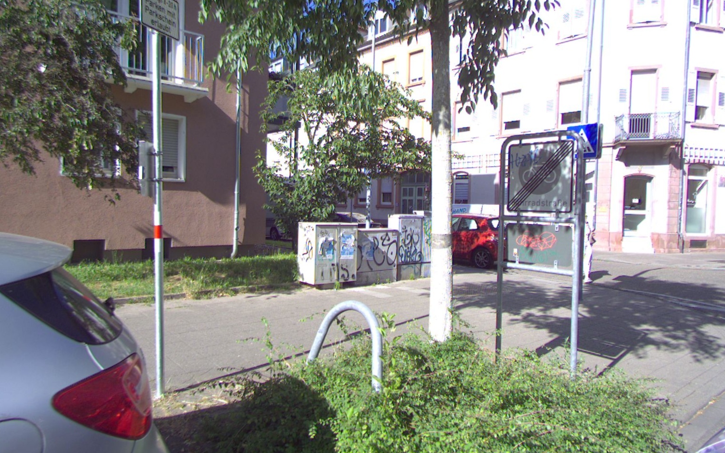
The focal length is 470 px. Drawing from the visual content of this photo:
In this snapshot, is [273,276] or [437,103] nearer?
[437,103]

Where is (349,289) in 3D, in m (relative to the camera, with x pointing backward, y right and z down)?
(-8.22, -0.24, 1.05)

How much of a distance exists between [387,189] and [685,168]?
49.6 feet

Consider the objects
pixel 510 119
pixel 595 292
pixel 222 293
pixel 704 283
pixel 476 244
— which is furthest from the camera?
pixel 510 119

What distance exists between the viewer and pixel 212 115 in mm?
10617

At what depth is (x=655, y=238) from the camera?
65.0 feet

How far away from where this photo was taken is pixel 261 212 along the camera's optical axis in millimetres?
11602

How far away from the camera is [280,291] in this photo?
25.4ft

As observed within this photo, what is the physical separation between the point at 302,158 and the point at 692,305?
24.2 ft

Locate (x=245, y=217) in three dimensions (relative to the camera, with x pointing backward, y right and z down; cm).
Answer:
(-1131, -285, -20)

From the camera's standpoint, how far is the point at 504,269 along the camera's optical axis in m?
4.49

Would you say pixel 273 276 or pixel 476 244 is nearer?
pixel 273 276

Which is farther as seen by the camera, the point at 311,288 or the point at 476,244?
the point at 476,244

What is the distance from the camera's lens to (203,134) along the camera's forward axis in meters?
10.5

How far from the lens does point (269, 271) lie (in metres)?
8.91

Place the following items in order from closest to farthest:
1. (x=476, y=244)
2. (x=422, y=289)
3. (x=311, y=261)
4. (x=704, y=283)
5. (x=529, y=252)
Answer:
(x=311, y=261) < (x=422, y=289) < (x=704, y=283) < (x=476, y=244) < (x=529, y=252)

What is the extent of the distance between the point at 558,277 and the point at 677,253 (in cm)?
982

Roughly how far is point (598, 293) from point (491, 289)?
2148 millimetres

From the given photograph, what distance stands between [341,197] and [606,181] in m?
14.5

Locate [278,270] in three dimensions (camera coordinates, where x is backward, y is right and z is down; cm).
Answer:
(-904, -163, 82)

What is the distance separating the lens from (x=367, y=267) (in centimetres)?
906

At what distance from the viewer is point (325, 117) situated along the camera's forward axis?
31.4ft

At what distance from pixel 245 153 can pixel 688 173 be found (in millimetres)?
17864
